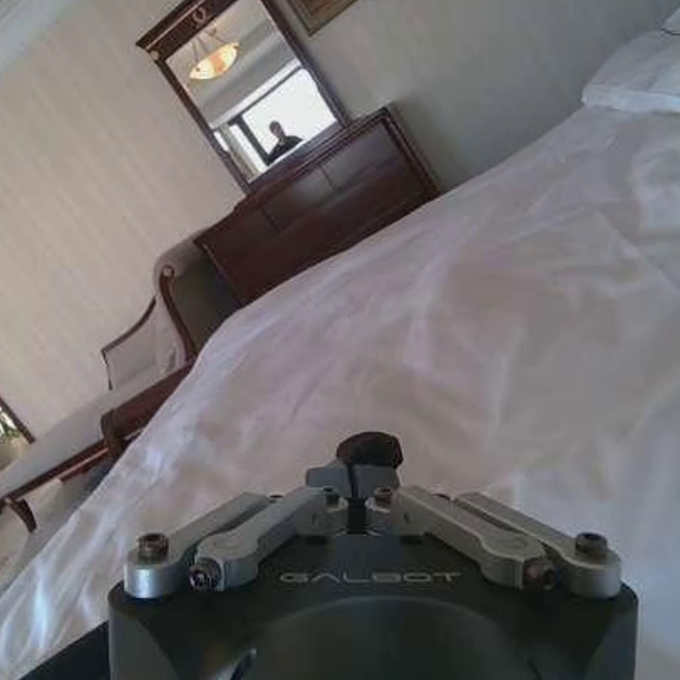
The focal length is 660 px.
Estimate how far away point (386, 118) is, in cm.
297.9
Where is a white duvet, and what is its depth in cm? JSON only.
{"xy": [603, 339], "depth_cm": 53.4}
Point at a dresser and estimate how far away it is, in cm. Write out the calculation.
Position in the image: (362, 180)
Edge pixels: (216, 266), (413, 148)
Size in pixels = √((413 − 216)² + (266 − 148)²) = 230 px
Real size ≈ 114.6 cm
Depth = focal length × real size ÷ size in pixels = 660 × 114.6 ÷ 230 = 328.9 cm
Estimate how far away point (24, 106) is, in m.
3.750
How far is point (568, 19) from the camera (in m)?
3.108
